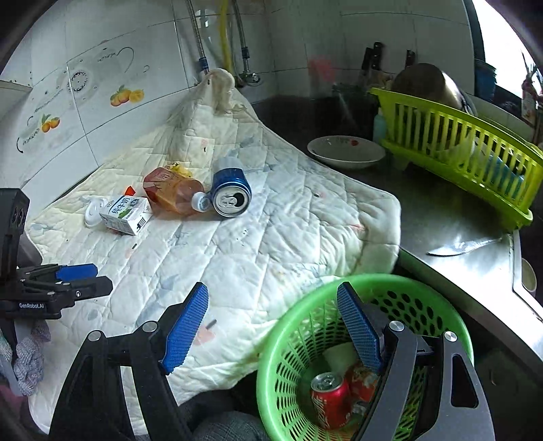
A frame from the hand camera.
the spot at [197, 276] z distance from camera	249 millimeters.
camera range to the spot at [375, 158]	412 millimeters.
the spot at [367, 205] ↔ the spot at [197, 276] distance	261 millimeters.
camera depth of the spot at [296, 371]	288 millimeters.
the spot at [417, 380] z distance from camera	211 millimeters.
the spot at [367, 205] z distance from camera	290 millimeters.
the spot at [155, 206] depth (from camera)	398 millimeters.
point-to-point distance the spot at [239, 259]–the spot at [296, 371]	216 millimeters.
